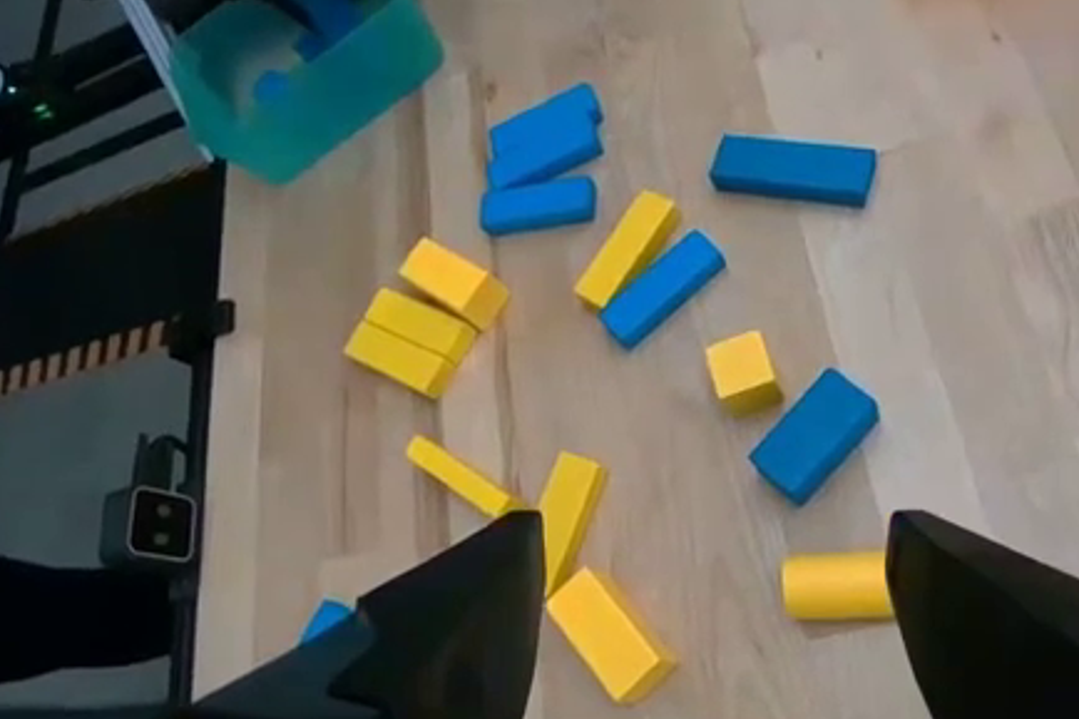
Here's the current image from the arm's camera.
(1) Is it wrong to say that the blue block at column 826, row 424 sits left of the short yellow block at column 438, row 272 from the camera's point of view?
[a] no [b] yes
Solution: b
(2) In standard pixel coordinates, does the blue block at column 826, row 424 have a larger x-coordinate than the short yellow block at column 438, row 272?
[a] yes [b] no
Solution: a
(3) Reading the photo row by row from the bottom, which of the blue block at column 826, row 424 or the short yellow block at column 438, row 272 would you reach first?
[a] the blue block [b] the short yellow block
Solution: a
